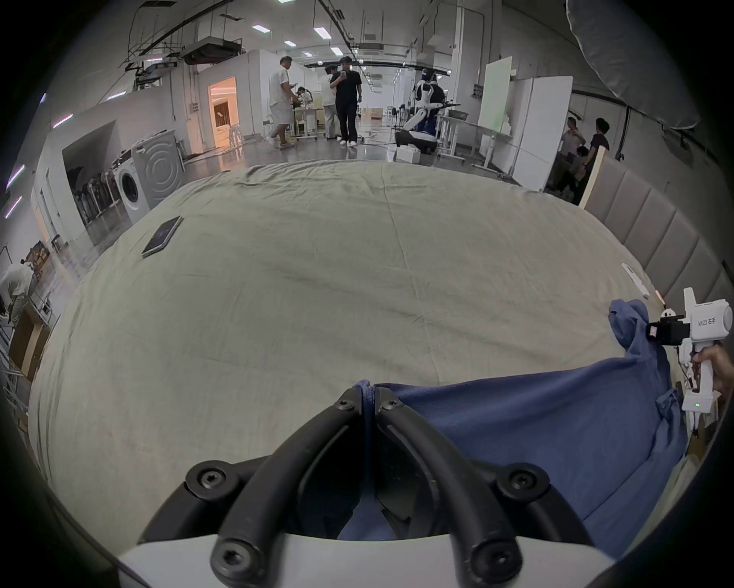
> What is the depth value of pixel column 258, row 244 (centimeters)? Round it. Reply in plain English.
From the lens, pixel column 258, row 244 is about 31 cm away.
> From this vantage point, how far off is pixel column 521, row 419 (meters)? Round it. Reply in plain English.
The distance from the camera to pixel column 521, row 419 is 0.14 m.
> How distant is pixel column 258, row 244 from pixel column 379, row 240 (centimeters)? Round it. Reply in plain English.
distance from pixel column 379, row 240 to pixel column 258, row 244 is roughly 19 cm
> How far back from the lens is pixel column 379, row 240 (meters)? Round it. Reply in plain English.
The distance from the camera to pixel column 379, row 240 is 0.32 m.
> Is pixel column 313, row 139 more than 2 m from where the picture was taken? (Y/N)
Y
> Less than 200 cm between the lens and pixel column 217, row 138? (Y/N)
N
